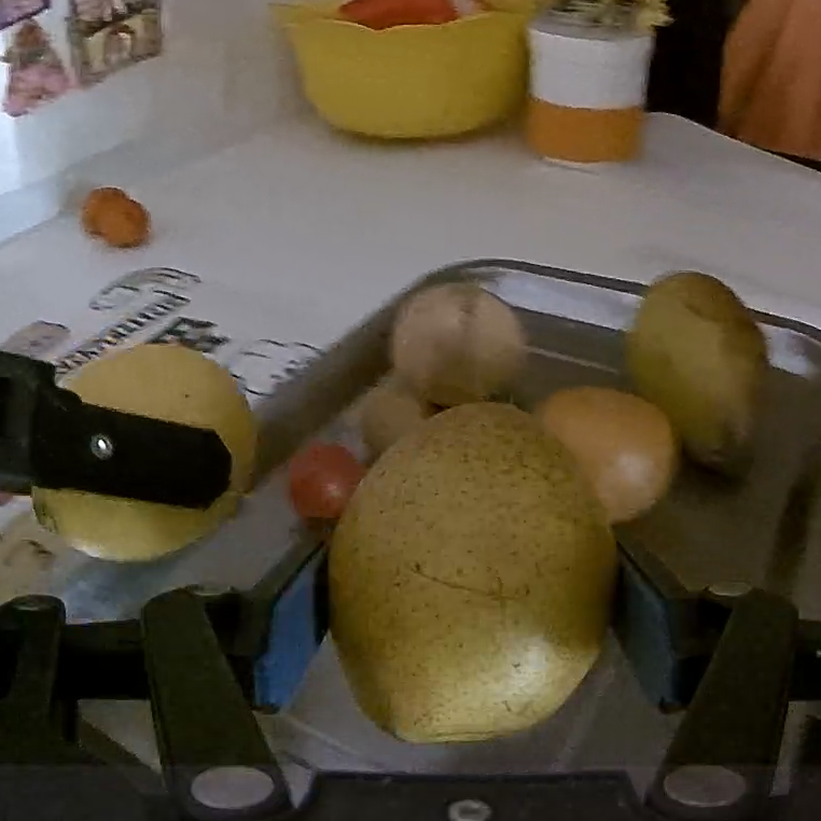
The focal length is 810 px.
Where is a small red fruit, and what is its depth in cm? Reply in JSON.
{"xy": [324, 478], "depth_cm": 25.1}
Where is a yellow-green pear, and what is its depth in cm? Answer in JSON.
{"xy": [696, 369], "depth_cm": 26.6}
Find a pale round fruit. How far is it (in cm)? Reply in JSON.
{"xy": [459, 342], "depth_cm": 29.5}
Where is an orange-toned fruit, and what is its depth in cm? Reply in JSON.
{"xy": [613, 449], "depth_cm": 23.5}
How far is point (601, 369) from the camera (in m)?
0.333
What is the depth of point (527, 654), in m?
0.112
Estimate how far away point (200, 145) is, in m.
0.574
